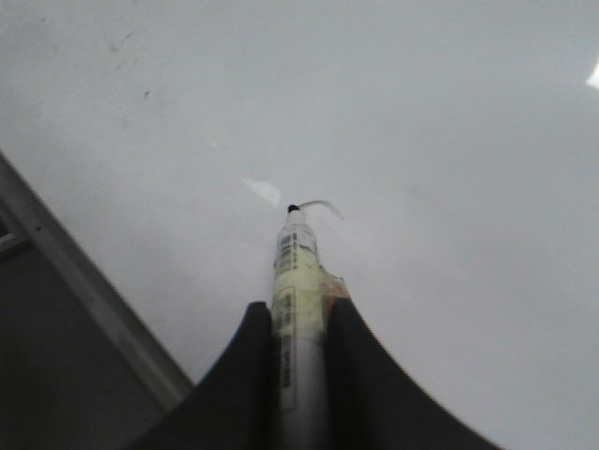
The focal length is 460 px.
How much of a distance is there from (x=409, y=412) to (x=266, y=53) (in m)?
0.19

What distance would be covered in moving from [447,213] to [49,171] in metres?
0.20

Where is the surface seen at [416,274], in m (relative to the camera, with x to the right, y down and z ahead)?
(0.043, 0.022, 0.173)

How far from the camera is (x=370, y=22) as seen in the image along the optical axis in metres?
0.22

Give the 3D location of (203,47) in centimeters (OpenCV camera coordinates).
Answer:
(-5.1, -8.5, 23.4)

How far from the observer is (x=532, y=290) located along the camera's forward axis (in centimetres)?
16.3

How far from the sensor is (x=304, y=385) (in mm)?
91

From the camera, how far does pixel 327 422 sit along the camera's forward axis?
8.9 centimetres

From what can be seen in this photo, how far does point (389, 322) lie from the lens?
170 mm

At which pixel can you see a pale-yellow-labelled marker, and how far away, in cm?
[298, 272], 12.4 cm

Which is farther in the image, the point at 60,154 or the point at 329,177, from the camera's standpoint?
the point at 60,154

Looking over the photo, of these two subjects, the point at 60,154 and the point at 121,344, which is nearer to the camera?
the point at 121,344

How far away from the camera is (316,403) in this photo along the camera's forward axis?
90 millimetres

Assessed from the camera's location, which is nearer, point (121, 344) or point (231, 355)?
point (231, 355)

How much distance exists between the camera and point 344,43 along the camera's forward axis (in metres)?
0.22

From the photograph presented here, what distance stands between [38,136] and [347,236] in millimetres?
186

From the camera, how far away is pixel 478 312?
0.538 ft

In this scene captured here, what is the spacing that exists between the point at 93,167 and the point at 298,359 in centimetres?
18.4
